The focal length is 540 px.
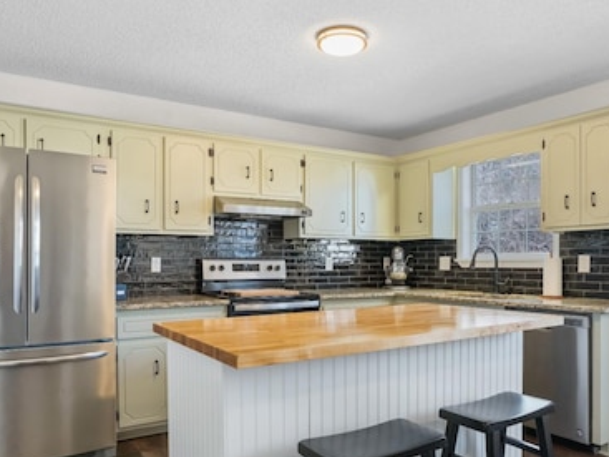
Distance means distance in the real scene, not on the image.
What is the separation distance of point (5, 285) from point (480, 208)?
3600mm

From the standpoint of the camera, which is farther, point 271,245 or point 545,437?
point 271,245

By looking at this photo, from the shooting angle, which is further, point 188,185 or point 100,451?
point 188,185

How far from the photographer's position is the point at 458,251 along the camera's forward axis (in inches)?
188

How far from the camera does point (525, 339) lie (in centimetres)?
344

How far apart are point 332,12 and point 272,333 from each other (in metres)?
1.68

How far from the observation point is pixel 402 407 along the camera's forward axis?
204cm

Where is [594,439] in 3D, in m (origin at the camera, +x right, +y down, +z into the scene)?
(1.70, 1.23, 3.01)

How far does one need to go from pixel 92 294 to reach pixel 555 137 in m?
3.12

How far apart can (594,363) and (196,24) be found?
9.61 feet

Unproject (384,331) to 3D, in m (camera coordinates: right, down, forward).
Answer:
(0.29, 0.37, 1.91)

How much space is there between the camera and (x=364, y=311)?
101 inches

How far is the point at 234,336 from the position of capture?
182cm

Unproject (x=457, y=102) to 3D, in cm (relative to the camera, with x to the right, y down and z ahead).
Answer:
(120, -97, 421)

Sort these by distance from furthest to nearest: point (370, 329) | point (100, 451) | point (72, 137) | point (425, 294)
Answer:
point (425, 294) → point (72, 137) → point (100, 451) → point (370, 329)

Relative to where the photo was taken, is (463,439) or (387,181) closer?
(463,439)

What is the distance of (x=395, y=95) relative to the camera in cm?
405

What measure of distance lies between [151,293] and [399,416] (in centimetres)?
256

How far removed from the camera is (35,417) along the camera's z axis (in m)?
2.89

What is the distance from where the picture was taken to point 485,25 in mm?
2857

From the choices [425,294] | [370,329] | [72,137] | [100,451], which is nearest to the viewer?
[370,329]

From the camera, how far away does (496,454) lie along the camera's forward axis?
182 cm

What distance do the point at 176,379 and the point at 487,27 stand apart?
2345mm
